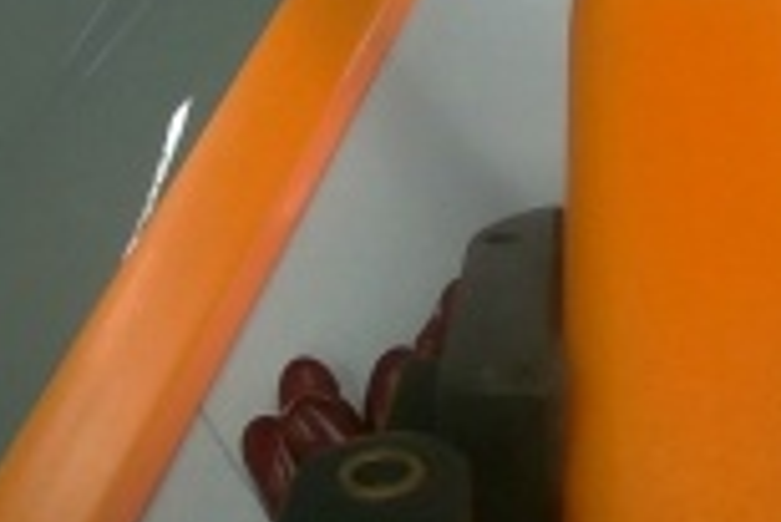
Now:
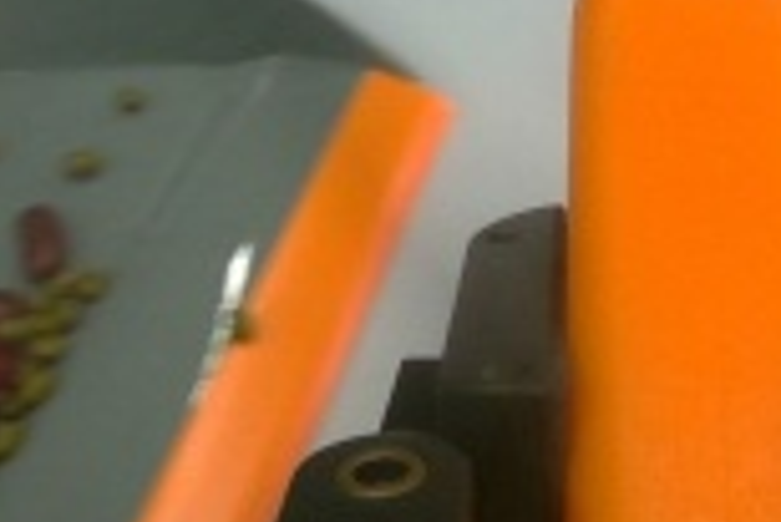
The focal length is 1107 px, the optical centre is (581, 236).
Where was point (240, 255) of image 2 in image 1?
[184, 107]
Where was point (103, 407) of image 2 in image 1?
[10, 273]
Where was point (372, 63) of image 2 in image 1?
out of view
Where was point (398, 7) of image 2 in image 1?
out of view
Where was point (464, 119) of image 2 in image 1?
out of view
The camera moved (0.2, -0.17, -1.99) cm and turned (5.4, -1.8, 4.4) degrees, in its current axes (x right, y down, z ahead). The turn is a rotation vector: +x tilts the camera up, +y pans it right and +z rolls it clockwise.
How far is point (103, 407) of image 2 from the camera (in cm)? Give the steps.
In image 1: (10, 273)
Lens distortion: small
Corrected for the turn = (10, 273) rotated by (-5.4, 1.8, -4.4) degrees = (57, 419)
Shift in x = 57 - 103 = -46 px
Pixels from centre = 57 - 581 = -524 px
Depth = (focal length * move right - pixels from centre * move ahead) / shift = (1107 * 0.2 - (-524) * (-1.99)) / (-46) = (221.4 - 1042.76) / (-46) = -821.36 / (-46) = 17.9 cm
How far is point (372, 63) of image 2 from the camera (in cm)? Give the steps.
In image 1: out of view, so can't triangulate
Estimated depth: about 20.9 cm
